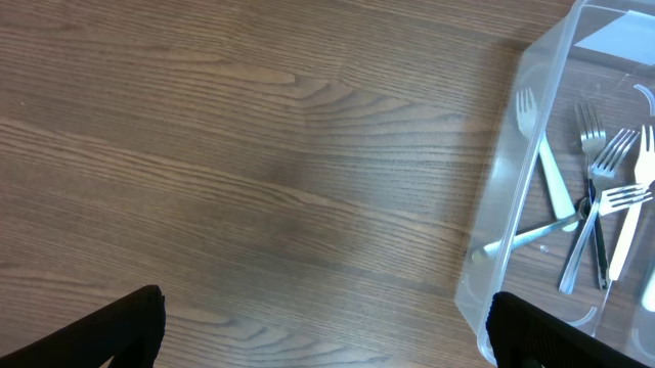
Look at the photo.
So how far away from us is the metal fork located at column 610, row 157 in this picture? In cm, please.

36.0 cm

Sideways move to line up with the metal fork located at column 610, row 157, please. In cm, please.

right 30.9 cm

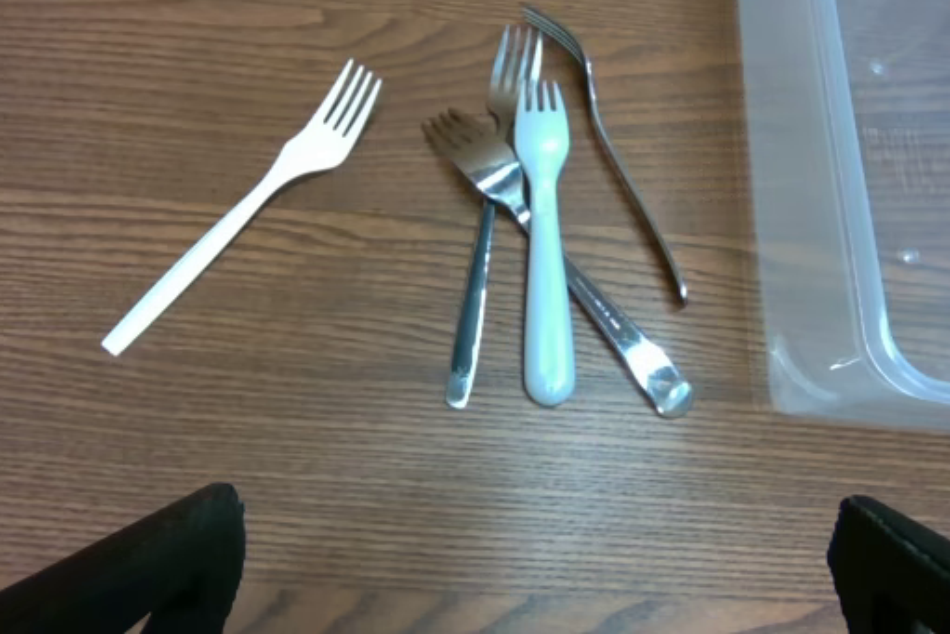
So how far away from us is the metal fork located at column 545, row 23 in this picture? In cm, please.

33.2 cm

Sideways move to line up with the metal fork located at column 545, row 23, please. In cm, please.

right 0.3 cm

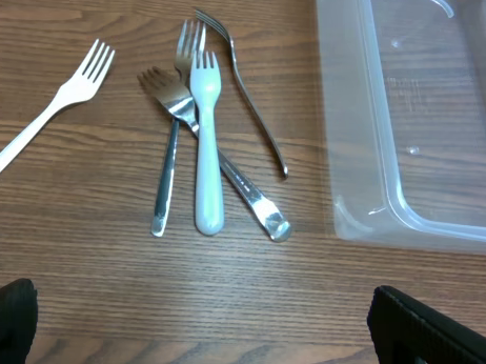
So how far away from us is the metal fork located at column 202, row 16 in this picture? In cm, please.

33.4 cm

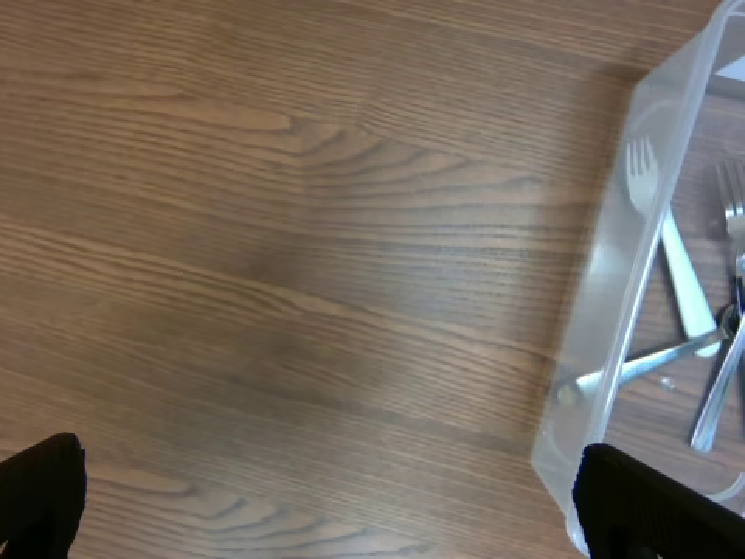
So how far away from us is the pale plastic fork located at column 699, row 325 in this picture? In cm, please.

35.7 cm

